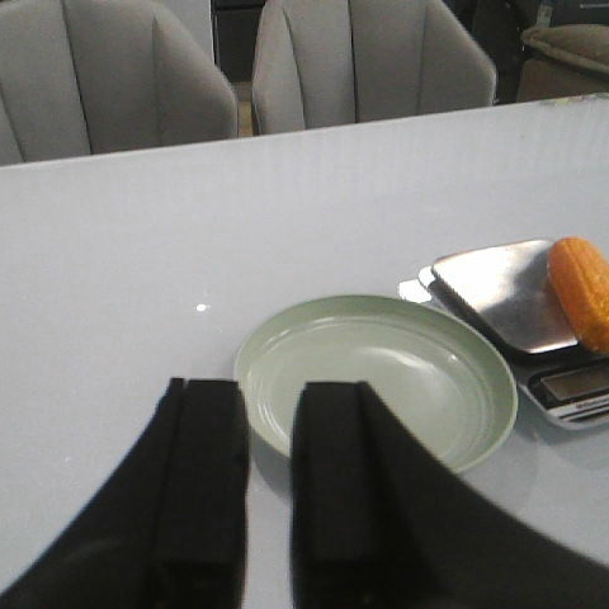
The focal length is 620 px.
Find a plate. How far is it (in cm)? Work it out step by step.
Pixel: (438, 374)
Edge pixels: (234, 367), (515, 392)
Apparent size = sqrt((515 - 234)^2 + (392 - 367)^2) = 282 px
True size ≈ 19.7 cm
Depth = focal length * true size / apparent size = 620 * 19.7 / 282 = 43.3 cm
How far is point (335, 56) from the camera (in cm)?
125.9
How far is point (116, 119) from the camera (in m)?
1.165
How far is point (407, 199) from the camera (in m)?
0.753
